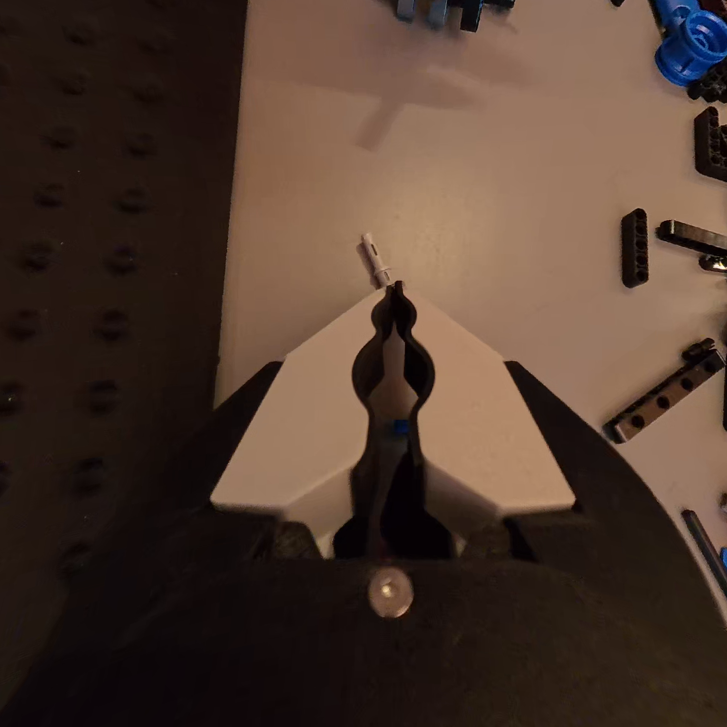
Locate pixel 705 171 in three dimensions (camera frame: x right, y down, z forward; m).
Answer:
(0.187, -0.105, 0.183)

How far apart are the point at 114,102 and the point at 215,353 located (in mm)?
95

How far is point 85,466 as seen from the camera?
0.392ft

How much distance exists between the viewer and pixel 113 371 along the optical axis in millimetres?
124

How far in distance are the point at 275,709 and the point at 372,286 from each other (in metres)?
0.132

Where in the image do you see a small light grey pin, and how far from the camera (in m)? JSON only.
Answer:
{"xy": [375, 260], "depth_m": 0.155}

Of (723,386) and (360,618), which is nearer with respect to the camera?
(360,618)

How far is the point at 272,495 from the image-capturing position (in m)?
0.069

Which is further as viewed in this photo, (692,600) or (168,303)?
(168,303)

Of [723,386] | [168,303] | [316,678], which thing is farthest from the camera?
[723,386]

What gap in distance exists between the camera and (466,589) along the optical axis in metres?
0.052

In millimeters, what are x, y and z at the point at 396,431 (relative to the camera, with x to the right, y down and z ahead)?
(14, 25, 147)

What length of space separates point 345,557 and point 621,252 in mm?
182

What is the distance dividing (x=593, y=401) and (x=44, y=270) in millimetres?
207

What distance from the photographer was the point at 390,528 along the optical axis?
0.145m

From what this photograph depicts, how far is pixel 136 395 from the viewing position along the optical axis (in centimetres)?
12.4

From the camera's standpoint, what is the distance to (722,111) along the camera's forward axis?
0.194m

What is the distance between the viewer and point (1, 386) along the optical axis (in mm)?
120
